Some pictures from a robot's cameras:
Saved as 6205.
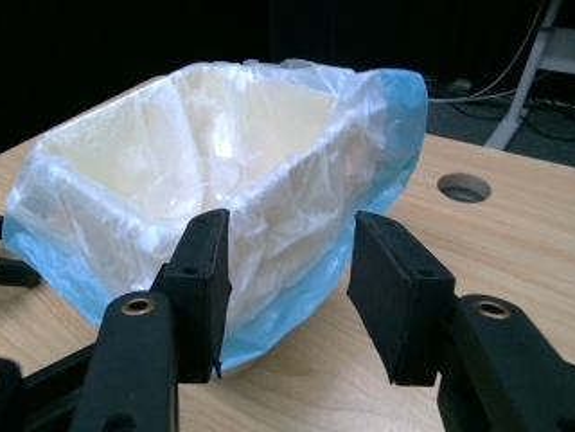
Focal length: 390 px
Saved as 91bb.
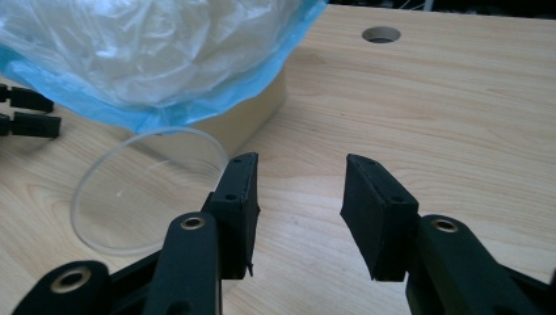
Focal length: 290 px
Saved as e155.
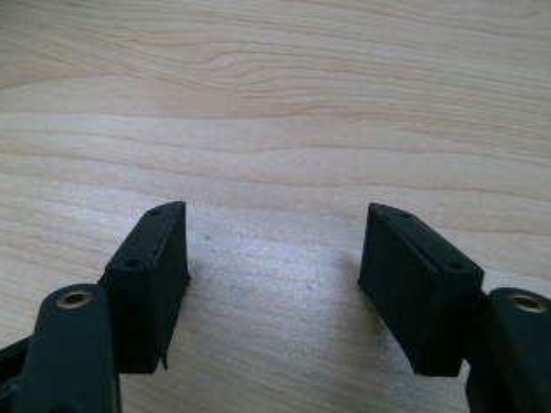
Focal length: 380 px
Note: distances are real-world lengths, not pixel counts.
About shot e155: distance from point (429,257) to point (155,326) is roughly 51 mm
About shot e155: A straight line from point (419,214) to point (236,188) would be 60 mm long.
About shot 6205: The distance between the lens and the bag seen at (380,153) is 238 mm.
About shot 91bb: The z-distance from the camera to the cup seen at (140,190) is 250 mm.
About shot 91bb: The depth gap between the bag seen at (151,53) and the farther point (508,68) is 151 mm.
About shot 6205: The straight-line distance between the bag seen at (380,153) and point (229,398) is 184 mm.
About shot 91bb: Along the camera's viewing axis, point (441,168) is 226 mm out.
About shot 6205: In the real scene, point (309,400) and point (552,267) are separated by 223 mm, point to point.
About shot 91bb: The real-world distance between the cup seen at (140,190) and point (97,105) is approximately 89 mm.
